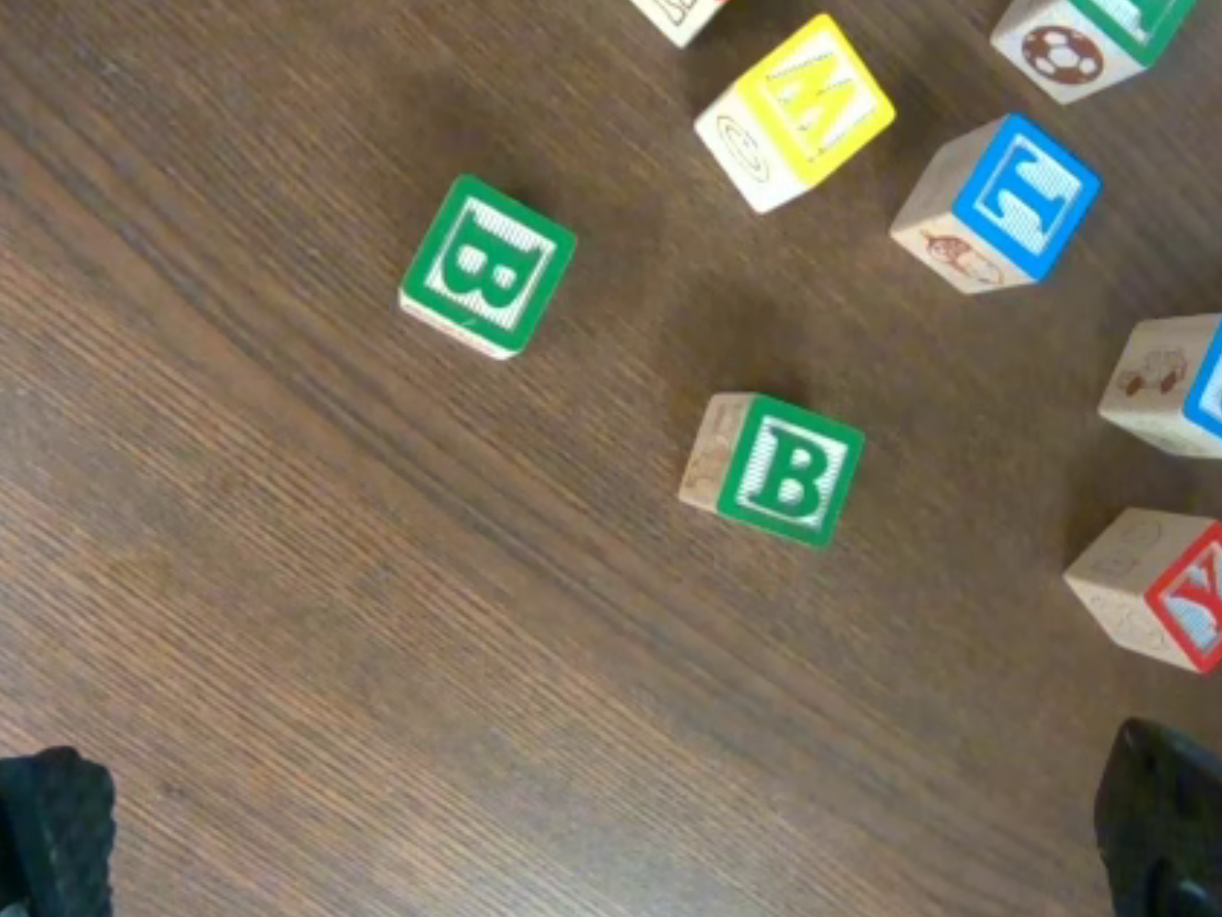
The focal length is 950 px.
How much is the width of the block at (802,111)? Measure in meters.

It measures about 0.039 m.

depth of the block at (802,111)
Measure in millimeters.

Close to 216 mm.

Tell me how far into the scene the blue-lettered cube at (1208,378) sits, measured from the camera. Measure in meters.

Its depth is about 0.239 m.

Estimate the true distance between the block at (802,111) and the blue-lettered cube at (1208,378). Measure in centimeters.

My estimate is 12.6 cm.

